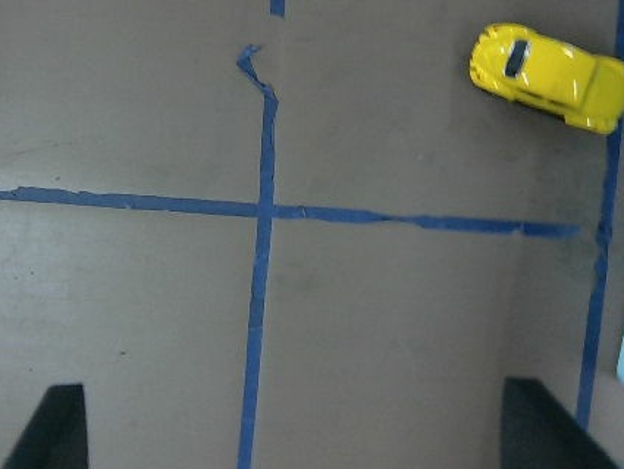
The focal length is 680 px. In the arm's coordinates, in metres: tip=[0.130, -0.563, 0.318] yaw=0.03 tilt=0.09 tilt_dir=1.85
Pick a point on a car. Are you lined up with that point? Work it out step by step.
Car: pixel (527, 68)
Going straight down, the gripper lands at: (268, 227)
Error right in the picture ≈ 0.167 m
Error up in the picture ≈ 0.105 m
Picture right, in the arm's axes = (cos(yaw), sin(yaw)) = (cos(0.03), sin(0.03)) = (1.000, 0.030)
Picture up, in the arm's axes = (-sin(yaw), cos(yaw)) = (-0.030, 1.000)
Move = error right × picture right + error up × picture up = 0.167 × (1.000, 0.030) + 0.105 × (-0.030, 1.000) = (0.164, 0.110) m
Target = tip + move = (0.130, -0.563) + (0.164, 0.110) = (0.294, -0.453) m
Distance to move = √(0.164² + 0.110²) = 0.197 m
Lined up (within 0.02 m)? 0.197 ≥ 0.02, so no
